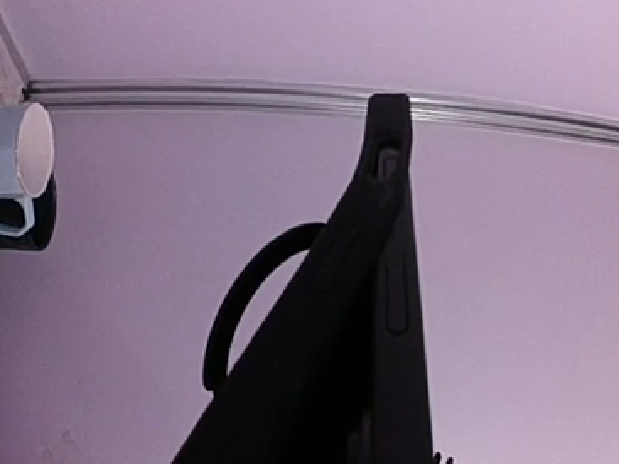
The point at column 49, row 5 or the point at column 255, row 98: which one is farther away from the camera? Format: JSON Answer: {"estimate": "point at column 255, row 98"}
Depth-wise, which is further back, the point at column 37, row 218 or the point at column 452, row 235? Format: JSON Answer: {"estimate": "point at column 452, row 235"}
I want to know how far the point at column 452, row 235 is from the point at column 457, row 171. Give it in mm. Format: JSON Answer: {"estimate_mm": 96}
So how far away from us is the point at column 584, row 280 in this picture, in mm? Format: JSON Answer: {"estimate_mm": 740}
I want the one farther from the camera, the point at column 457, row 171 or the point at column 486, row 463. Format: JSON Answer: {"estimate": "point at column 457, row 171"}
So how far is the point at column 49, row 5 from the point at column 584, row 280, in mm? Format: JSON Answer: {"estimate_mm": 762}
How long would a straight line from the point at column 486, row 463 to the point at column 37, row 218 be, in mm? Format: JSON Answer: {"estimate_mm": 566}
